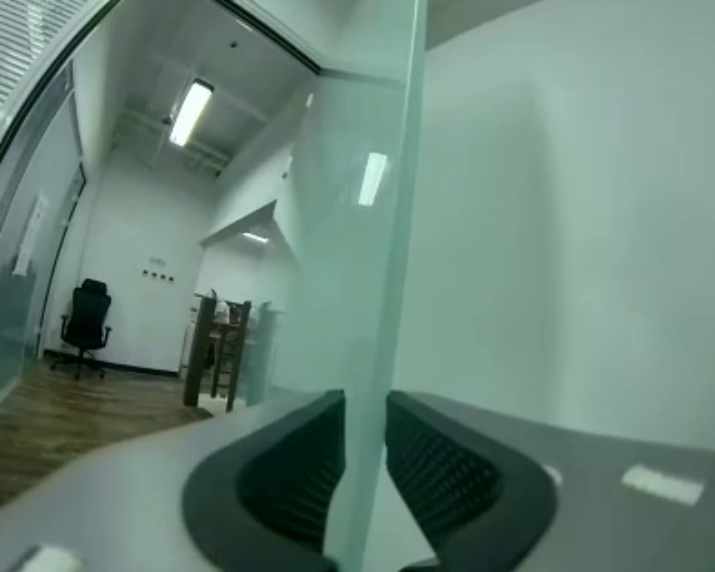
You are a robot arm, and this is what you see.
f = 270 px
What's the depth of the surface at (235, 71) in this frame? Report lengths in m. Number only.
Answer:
2.168
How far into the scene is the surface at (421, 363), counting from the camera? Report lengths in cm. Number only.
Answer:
68.5
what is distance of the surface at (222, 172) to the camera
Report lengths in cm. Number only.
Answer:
350.3
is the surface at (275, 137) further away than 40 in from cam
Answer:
yep
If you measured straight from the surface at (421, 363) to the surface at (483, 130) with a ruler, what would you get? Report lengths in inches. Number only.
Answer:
26.8
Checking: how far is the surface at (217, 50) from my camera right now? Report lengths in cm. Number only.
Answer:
192.4
